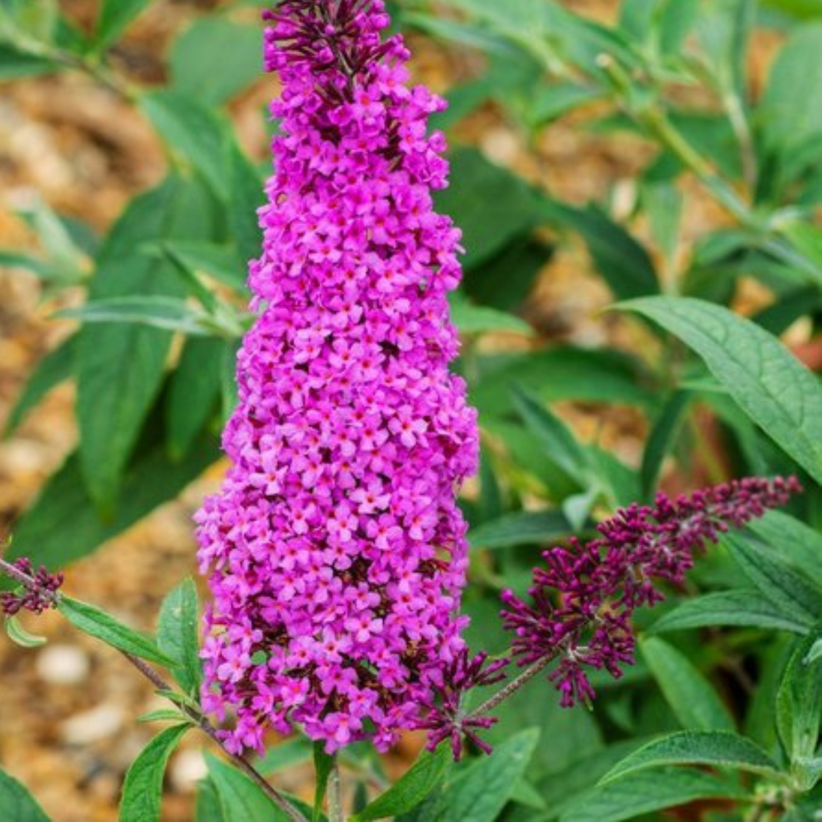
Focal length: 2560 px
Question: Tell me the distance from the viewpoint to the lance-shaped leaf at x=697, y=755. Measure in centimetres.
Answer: 52.4 centimetres

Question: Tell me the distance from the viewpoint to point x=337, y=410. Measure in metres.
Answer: 0.494 metres

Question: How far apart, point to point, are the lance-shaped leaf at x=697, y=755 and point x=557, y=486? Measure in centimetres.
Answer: 21.6 centimetres

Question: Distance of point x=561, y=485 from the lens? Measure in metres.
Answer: 0.735 metres

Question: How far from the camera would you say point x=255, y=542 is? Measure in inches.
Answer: 19.4 inches

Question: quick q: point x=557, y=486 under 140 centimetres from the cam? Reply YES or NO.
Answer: YES

